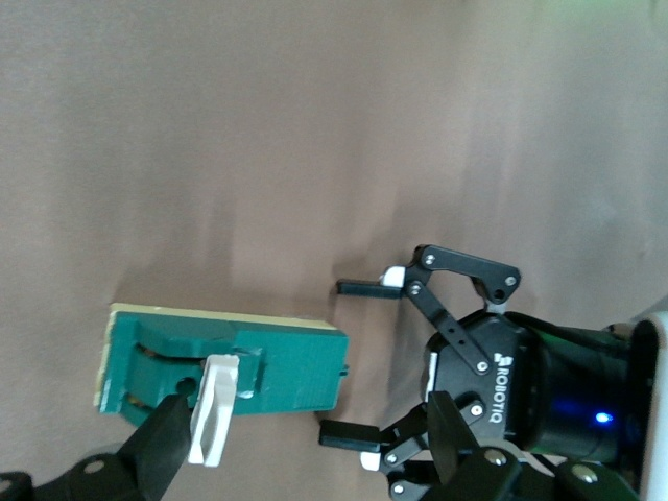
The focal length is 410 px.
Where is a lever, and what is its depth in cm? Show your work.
Pixel: (214, 410)
Opposite edges: (200, 463), (226, 355)
Size in the image = √((226 - 200)² + (463 - 355)²) = 111 px
Physical size ≈ 3.9 cm
Depth = focal length × physical size / size in the image = 410 × 3.9 / 111 = 14.4 cm
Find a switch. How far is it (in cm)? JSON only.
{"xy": [283, 360], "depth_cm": 20.6}
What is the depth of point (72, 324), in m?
0.184
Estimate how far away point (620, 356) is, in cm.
19.9
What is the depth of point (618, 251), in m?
0.436
